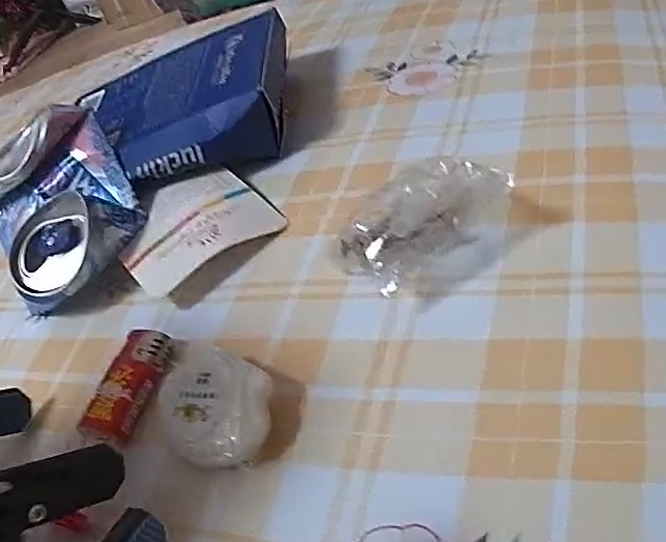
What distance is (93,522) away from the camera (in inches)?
7.79

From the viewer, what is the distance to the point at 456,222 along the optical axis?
0.233 meters

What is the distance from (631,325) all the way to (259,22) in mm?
283

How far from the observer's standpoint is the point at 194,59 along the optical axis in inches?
14.45

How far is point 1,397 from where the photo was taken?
9.22 inches

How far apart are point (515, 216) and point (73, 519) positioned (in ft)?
0.641

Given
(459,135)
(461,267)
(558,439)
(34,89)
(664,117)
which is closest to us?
(558,439)

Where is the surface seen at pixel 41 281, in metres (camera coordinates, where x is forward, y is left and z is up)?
(0.275, 0.136, -0.002)

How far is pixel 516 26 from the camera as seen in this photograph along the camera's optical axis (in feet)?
1.188

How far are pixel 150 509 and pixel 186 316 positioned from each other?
8.6 centimetres

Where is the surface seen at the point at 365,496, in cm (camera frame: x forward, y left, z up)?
(17.2, -0.8, -6.3)

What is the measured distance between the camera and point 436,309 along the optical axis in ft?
0.702

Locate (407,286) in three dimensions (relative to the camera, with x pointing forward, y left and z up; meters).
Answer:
(0.228, -0.027, -0.005)

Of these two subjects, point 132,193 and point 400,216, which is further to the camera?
point 132,193

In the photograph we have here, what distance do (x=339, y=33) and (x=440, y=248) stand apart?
0.264 metres

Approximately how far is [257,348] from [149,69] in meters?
0.242

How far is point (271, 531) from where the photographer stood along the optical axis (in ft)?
0.571

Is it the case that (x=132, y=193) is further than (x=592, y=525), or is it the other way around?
(x=132, y=193)

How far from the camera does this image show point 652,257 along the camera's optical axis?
0.198m

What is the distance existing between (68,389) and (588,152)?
24.0 cm

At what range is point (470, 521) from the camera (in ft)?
0.510

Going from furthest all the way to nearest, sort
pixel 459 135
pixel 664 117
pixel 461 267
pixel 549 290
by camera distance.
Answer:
pixel 459 135 → pixel 664 117 → pixel 461 267 → pixel 549 290

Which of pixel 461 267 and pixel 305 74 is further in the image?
pixel 305 74
